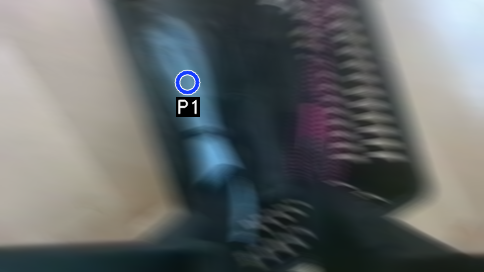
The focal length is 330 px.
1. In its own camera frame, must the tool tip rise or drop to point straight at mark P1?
Shift up, then it points at mark P1.
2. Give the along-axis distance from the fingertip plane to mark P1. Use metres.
0.042m along the approach axis.
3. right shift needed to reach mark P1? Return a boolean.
False
